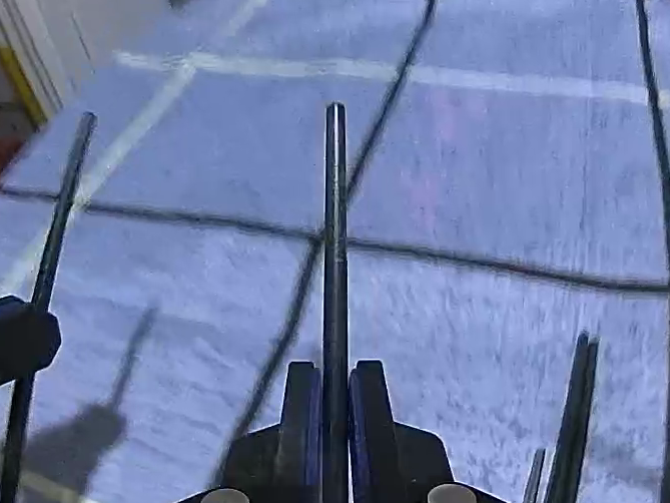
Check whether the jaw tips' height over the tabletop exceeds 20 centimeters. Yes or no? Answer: no
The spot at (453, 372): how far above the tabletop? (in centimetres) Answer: 0.0 centimeters
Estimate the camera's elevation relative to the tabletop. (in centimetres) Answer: 21.0 centimeters
